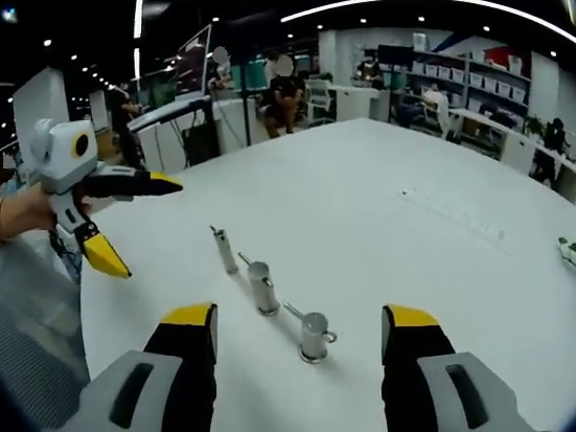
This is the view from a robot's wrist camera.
depth of point (x=379, y=300): 0.22m
point (x=111, y=216) depth from viewpoint: 0.40m
deeper of point (x=209, y=268) and point (x=177, y=364): point (x=209, y=268)
distance between point (x=111, y=216) and point (x=379, y=300): 0.55m
point (x=374, y=380) to point (x=211, y=255) dist: 0.25m
proximity winner point (x=187, y=65) vs point (x=211, y=255): point (x=211, y=255)
camera-to-point (x=374, y=380) distance: 0.15m
point (x=187, y=65) distance from point (x=177, y=364): 0.88m
